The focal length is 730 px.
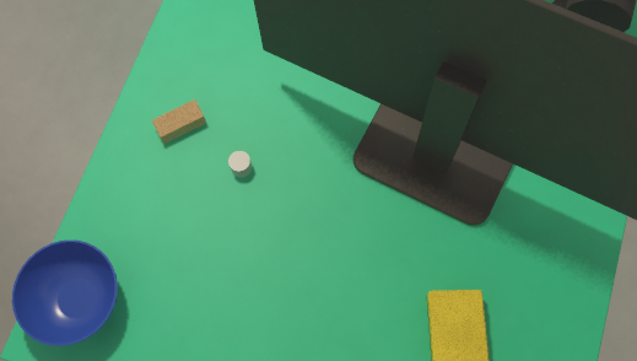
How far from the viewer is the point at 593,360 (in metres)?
1.019

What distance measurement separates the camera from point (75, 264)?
3.498 ft

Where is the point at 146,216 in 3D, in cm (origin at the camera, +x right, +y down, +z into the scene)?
(-26.0, 5.5, 110.0)

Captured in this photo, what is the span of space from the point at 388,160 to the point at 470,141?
5.45 inches

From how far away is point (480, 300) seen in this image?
1020 millimetres

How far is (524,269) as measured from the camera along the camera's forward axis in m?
1.061

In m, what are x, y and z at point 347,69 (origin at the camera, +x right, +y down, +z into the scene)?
(0.041, -0.153, 1.006)

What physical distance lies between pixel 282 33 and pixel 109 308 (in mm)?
458

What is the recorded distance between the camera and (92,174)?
112.4 centimetres

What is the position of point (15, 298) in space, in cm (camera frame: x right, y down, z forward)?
(-42.2, 16.5, 100.9)

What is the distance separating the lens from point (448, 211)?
42.54 inches

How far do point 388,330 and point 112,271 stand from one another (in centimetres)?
40.0

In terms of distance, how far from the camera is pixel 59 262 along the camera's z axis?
105.9 cm

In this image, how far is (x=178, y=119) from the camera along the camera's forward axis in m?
1.120

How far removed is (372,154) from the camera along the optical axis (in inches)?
43.79

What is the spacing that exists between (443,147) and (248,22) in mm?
405
